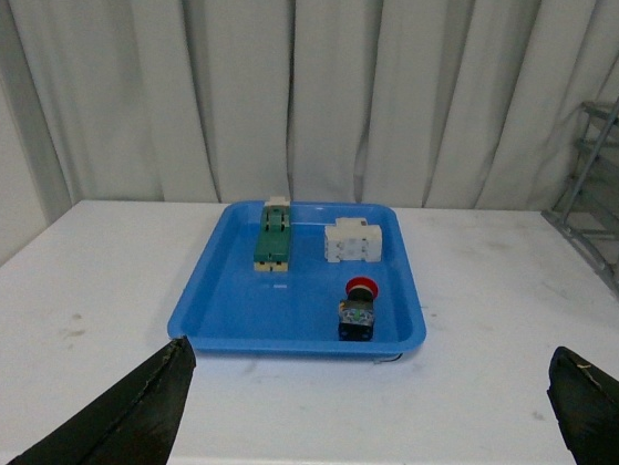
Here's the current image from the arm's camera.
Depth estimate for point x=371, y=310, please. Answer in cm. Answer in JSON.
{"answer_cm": 46.3}
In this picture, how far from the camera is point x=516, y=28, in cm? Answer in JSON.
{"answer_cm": 60.5}
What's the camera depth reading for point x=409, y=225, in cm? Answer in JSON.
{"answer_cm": 70.1}
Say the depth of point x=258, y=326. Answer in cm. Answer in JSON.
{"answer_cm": 49.3}
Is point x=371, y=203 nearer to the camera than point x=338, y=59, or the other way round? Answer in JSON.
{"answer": "point x=338, y=59"}
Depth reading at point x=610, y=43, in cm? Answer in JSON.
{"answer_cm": 59.6}
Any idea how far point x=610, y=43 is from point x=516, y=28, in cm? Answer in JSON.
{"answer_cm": 13.0}
